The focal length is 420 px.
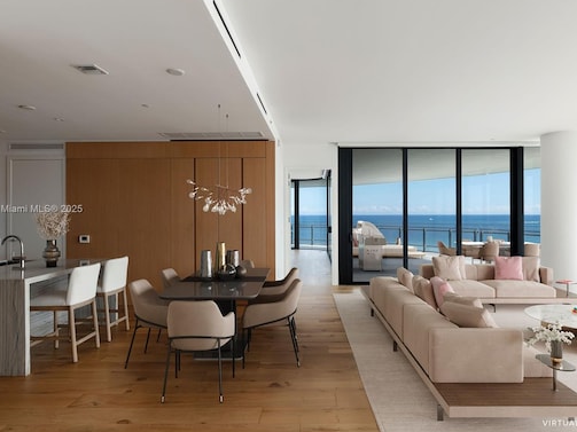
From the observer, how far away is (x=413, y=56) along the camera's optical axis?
11.6ft

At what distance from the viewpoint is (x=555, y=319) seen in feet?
12.9

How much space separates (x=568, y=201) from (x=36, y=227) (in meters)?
8.64

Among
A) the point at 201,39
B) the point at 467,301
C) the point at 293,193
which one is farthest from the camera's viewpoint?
the point at 293,193

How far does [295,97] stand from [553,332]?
11.3ft

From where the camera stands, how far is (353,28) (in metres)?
3.01

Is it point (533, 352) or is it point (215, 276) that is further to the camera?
point (215, 276)

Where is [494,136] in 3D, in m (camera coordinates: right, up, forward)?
(3.70, 1.42, 7.44)

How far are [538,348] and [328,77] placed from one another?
11.4ft

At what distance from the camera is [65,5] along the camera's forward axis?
236 centimetres

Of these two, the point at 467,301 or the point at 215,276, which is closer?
the point at 467,301

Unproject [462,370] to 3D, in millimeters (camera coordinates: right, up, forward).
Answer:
(1189, -1054, 2858)

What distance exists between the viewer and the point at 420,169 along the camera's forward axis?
8.31m

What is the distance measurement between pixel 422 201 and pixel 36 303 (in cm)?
666

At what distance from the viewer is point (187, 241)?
6725mm

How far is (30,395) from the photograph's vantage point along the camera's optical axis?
351 centimetres

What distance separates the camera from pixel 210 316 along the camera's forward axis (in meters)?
3.37

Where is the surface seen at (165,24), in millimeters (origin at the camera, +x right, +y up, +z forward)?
(-751, 1176, 2604)

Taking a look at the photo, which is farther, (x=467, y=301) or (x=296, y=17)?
(x=467, y=301)

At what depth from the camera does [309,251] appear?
13.9 meters

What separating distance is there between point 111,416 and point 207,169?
13.8ft

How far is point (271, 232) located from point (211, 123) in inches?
78.6

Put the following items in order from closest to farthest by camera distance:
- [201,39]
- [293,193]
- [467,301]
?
[201,39]
[467,301]
[293,193]
